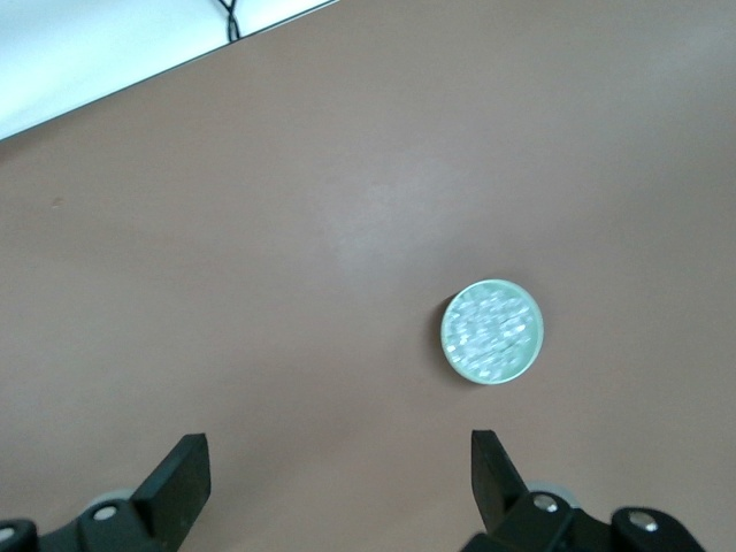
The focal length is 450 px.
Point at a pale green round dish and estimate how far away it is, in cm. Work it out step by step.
Location: (491, 332)
Endpoints: (492, 280), (492, 383)
Size in pixels = 383 − 280 = 103 px
Real size ≈ 13.5 cm
Distance = focal length × real size ÷ size in pixels = 450 × 13.5 ÷ 103 = 59.0 cm
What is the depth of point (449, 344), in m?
0.58
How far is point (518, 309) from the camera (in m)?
0.59
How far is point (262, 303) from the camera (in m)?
0.59
